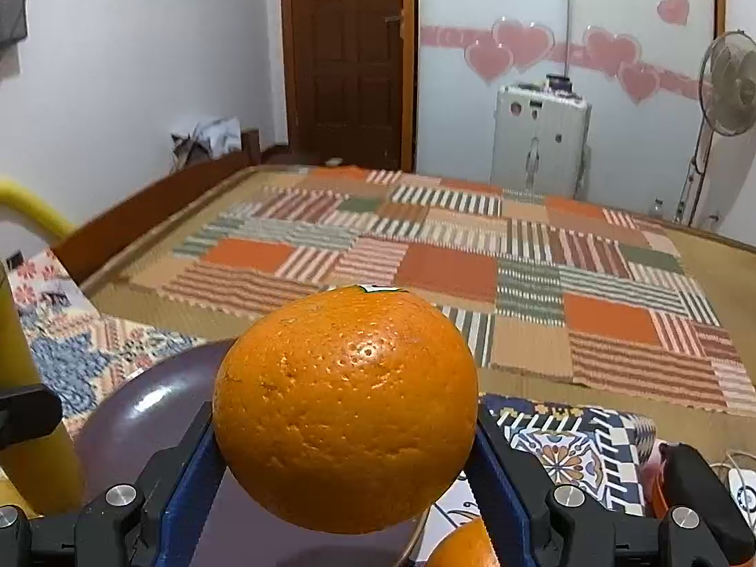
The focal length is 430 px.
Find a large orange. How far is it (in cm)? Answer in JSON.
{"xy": [344, 411], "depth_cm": 7.9}
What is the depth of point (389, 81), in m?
2.306
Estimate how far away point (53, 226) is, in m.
1.205
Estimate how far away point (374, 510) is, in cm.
8.0
